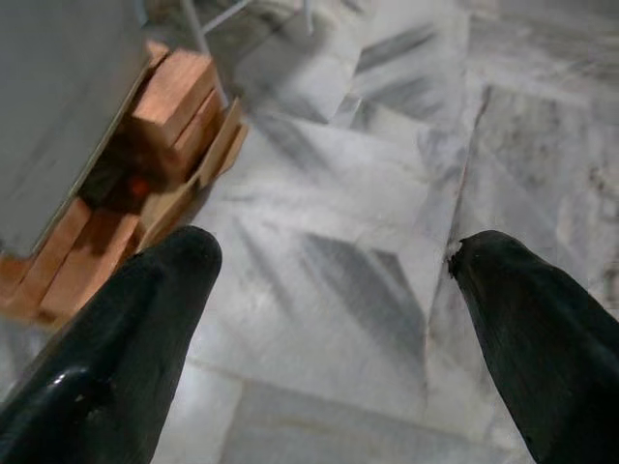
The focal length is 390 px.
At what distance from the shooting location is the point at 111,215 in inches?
30.41

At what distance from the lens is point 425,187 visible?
3.089ft

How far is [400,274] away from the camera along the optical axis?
834mm

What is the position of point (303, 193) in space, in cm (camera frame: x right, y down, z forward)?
(-1.6, -7.5, 91.2)

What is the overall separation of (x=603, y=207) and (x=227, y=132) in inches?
36.29

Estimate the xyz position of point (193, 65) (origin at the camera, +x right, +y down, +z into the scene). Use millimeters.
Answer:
(-240, -333, 809)

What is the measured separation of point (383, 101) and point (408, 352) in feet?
2.189

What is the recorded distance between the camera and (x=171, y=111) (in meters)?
0.746

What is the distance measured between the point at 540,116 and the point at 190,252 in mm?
1245

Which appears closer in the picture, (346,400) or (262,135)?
(346,400)

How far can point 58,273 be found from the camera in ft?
2.323

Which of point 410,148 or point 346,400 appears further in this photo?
point 410,148

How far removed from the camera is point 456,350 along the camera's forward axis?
764 mm

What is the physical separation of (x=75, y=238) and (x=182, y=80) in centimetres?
36.7

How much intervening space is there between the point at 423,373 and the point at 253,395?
318mm

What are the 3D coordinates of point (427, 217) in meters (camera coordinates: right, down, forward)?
(0.271, -0.021, 0.902)

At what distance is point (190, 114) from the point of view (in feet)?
2.622

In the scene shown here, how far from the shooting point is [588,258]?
0.877m

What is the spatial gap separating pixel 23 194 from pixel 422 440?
731 mm

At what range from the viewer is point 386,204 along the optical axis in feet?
2.988
